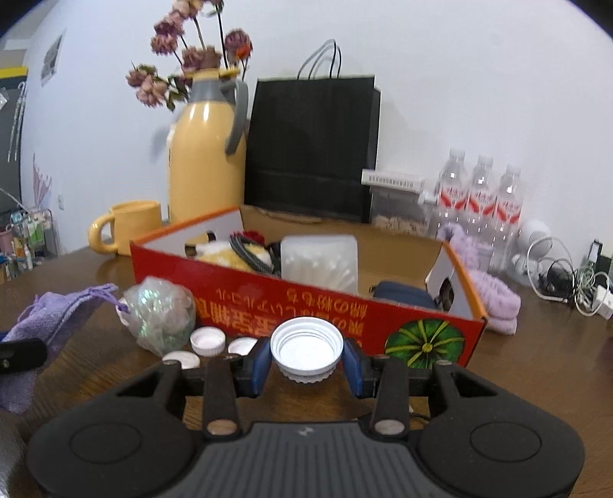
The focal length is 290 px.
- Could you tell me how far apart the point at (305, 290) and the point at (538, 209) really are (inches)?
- 22.8 in.
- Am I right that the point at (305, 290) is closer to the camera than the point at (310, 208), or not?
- Yes.
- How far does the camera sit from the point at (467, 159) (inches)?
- 18.9 in.
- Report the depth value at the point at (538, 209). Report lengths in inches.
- 17.7 in.
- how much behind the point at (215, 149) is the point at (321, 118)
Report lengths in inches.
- 2.4 in.
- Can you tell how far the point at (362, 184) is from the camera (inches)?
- 18.5 in.
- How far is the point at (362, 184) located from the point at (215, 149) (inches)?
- 10.0 in.
